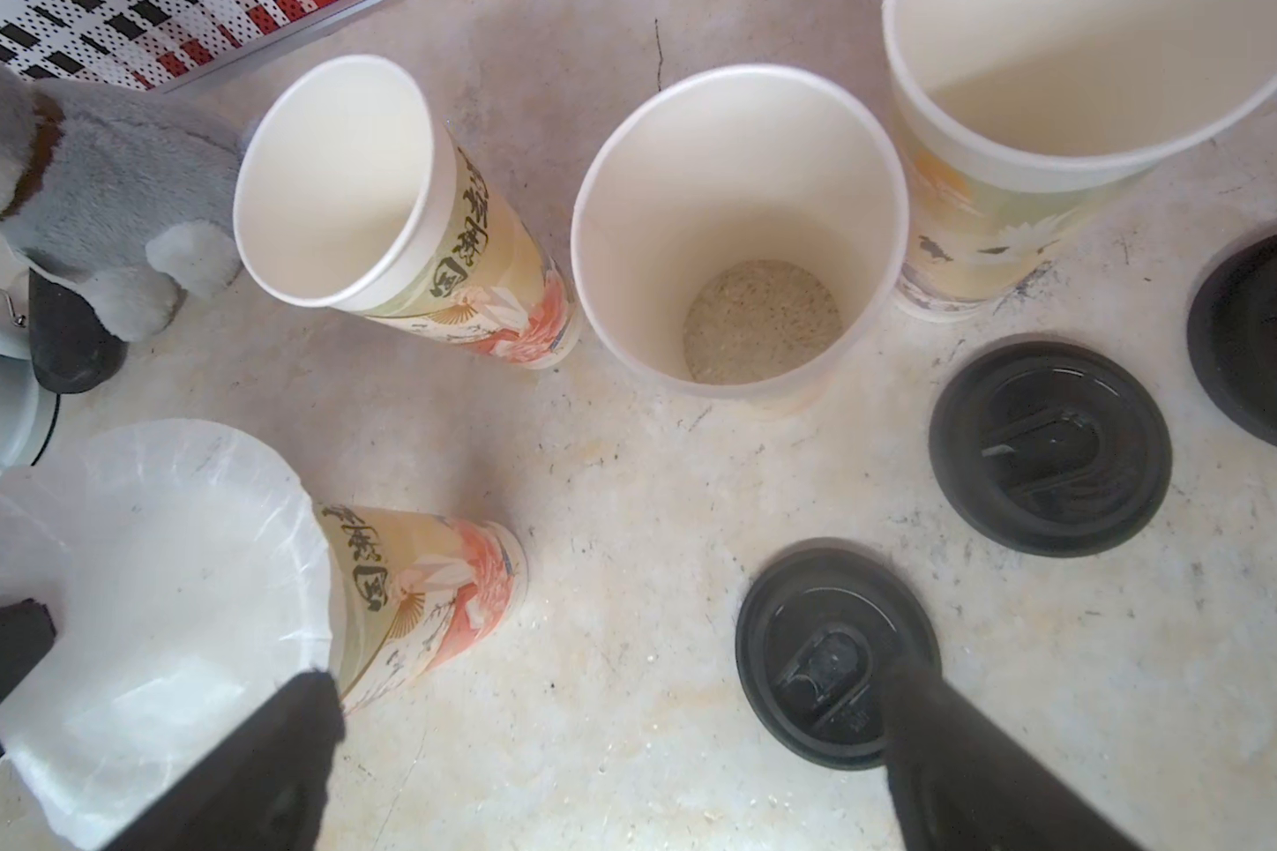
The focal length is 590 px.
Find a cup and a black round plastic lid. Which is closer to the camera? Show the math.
Cup: at (1106, 2), depth ~ 15.5 cm
Black round plastic lid: at (830, 615), depth ~ 27.2 cm
Depths: 15.5 < 27.2
Answer: cup
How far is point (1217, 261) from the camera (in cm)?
26.5
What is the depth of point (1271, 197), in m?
0.263
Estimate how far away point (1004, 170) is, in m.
0.144
